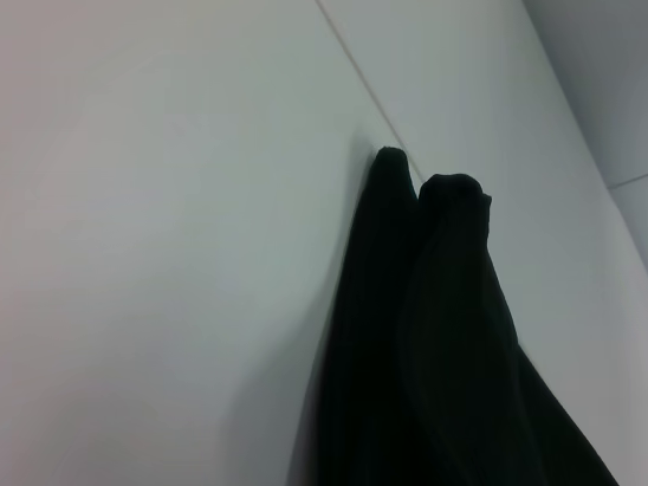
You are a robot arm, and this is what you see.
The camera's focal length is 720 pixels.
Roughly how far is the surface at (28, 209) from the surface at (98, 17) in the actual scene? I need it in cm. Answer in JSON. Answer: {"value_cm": 6.3}
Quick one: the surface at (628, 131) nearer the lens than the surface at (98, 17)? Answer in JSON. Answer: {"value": false}
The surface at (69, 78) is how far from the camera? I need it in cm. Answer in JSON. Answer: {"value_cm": 16.6}
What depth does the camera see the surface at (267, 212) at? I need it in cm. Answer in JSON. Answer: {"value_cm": 22.1}
